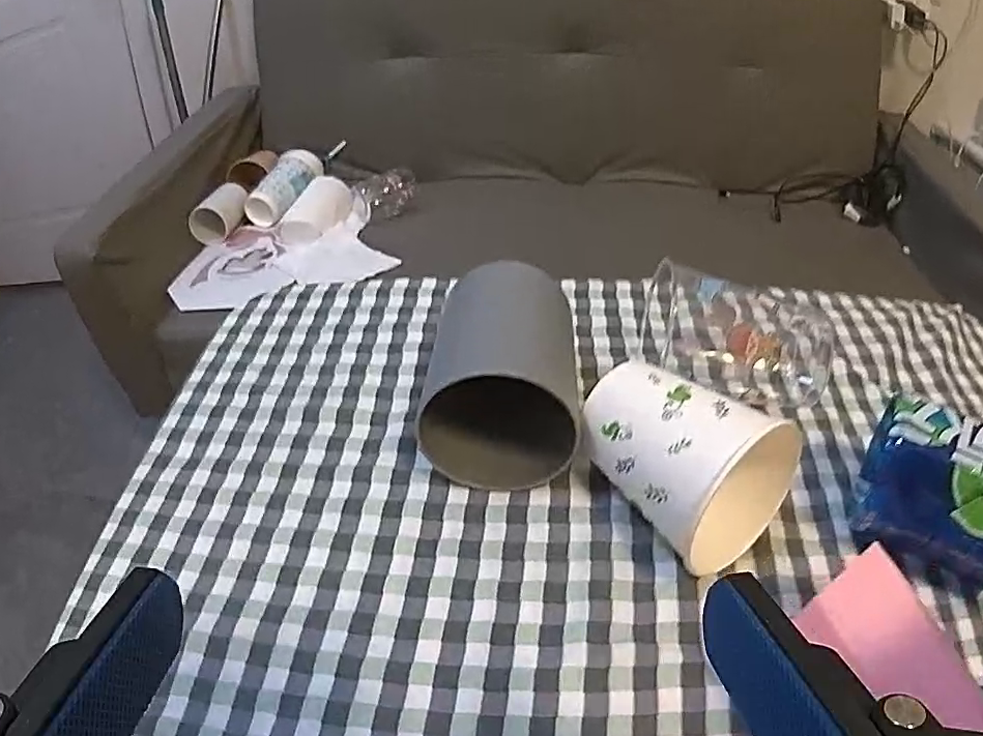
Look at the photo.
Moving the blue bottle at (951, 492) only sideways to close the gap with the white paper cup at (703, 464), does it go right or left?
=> left
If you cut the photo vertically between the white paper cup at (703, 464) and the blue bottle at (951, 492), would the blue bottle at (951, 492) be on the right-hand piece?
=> yes
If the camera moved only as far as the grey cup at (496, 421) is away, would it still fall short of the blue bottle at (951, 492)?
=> no
